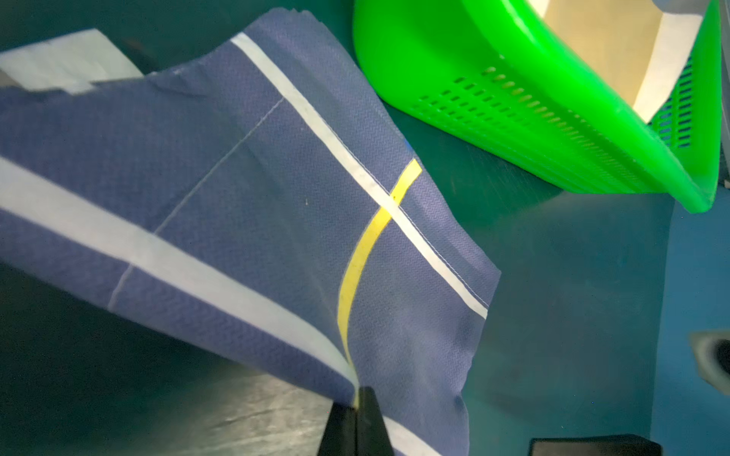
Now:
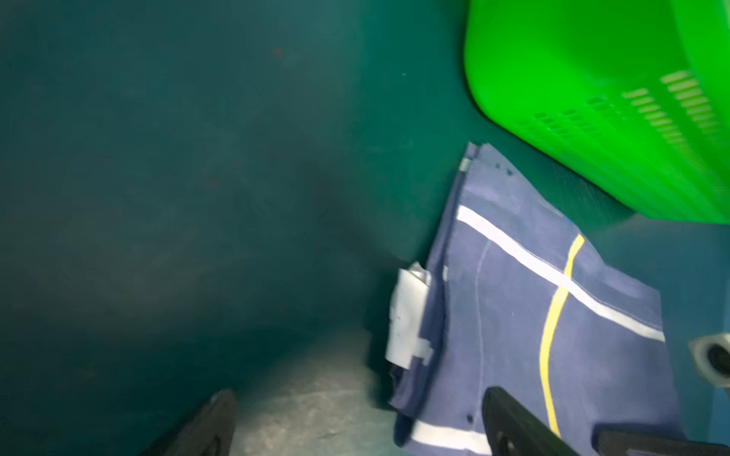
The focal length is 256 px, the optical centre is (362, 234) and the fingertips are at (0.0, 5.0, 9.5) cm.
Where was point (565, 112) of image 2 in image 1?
[442, 92]
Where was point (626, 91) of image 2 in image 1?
[478, 69]
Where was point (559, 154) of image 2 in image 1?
[463, 135]
